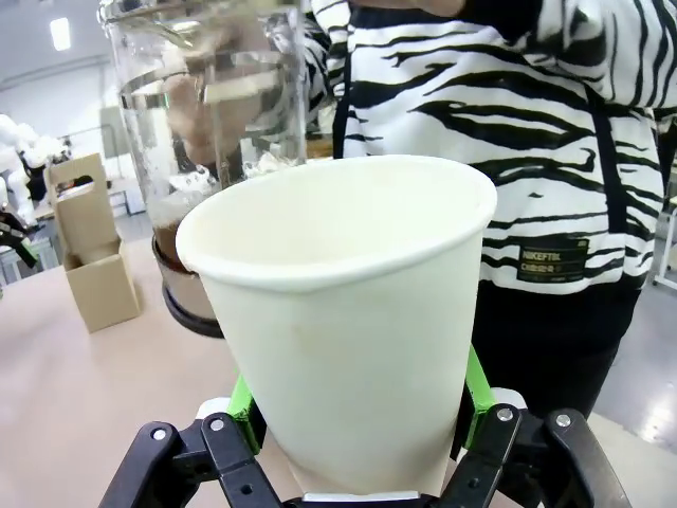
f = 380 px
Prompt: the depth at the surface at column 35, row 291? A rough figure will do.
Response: about 2 feet

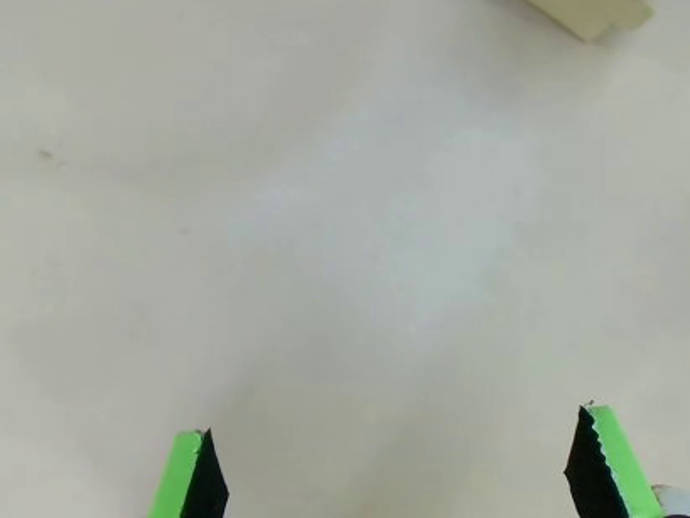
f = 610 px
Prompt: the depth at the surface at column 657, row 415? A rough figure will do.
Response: about 1 foot

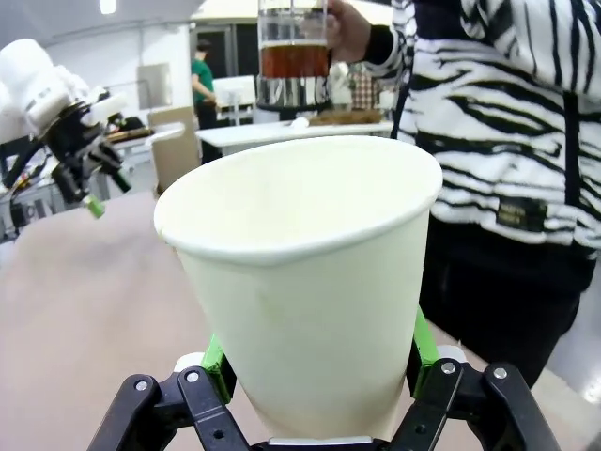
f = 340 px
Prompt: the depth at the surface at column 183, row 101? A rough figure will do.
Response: about 19 feet

